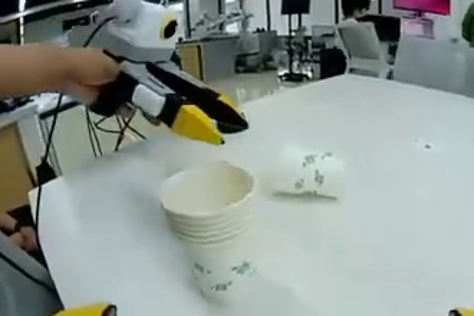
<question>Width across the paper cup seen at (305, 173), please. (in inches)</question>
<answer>2.1 inches.</answer>
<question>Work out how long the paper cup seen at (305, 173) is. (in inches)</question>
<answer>3.1 inches.</answer>
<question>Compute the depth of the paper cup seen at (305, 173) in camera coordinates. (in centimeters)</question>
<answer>36.5 centimeters.</answer>
